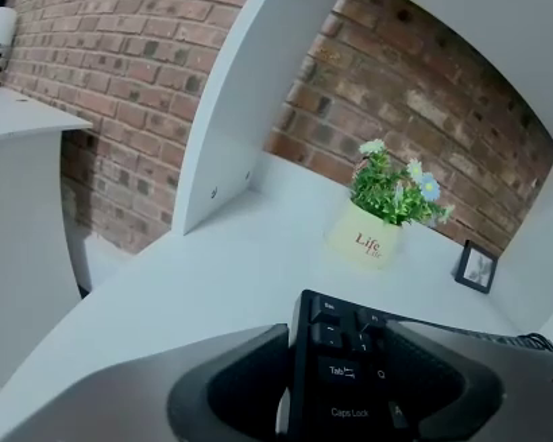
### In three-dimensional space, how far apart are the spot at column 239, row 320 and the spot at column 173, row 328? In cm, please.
4.9 cm

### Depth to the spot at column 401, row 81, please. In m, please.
0.338 m

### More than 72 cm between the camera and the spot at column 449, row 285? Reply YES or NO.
NO

